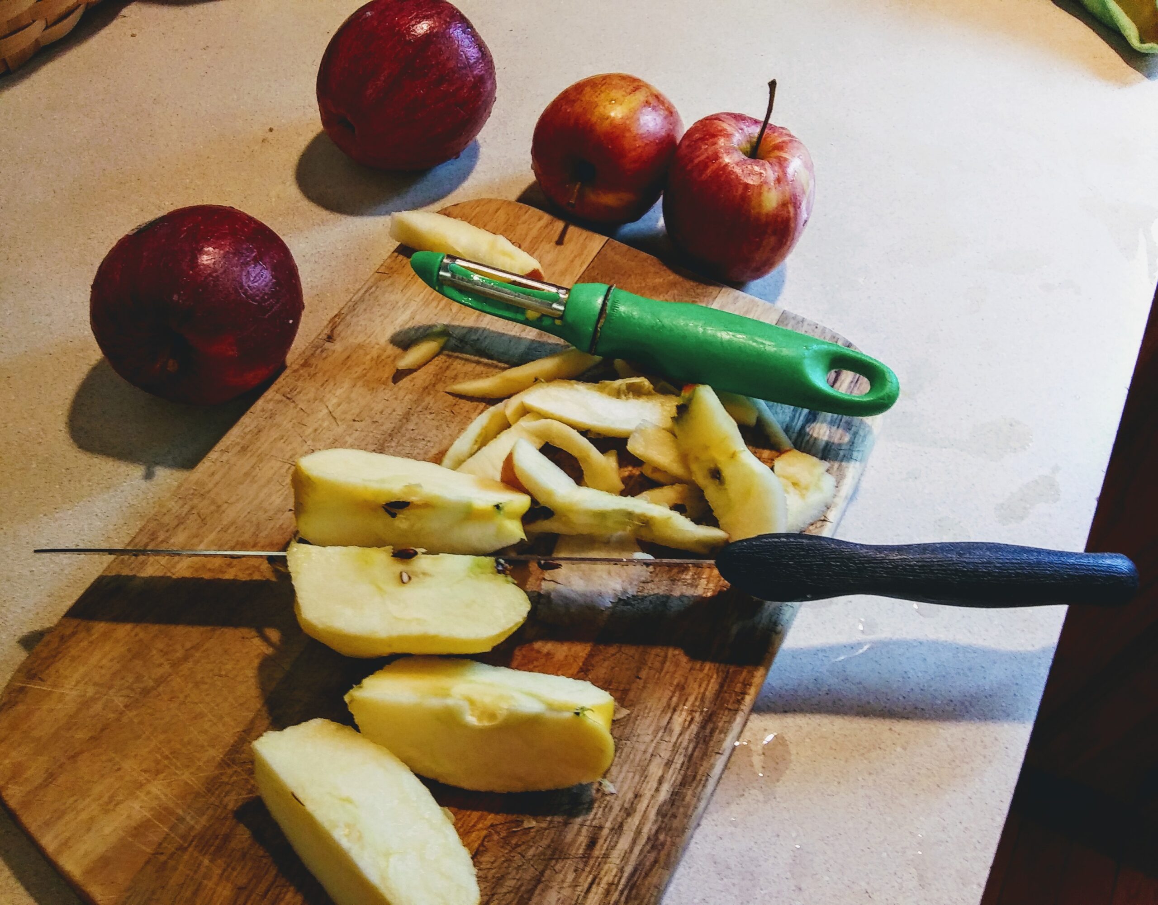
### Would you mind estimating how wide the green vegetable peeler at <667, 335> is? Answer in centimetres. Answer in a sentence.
Measured across, the green vegetable peeler at <667, 335> comes to 2.4 cm.

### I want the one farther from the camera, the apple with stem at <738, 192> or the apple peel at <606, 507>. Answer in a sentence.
Between the apple with stem at <738, 192> and the apple peel at <606, 507>, the more distant from the lens is the apple with stem.

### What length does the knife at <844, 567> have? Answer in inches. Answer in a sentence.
The maximum extent of the knife at <844, 567> is roughly 12.5 in.

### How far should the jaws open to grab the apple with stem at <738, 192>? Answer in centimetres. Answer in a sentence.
The real width of the apple with stem at <738, 192> is roughly 5.4 cm.

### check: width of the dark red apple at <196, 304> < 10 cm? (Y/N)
Y

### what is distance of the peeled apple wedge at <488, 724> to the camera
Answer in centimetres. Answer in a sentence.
The peeled apple wedge at <488, 724> has a depth from the camera of 31.9 cm.

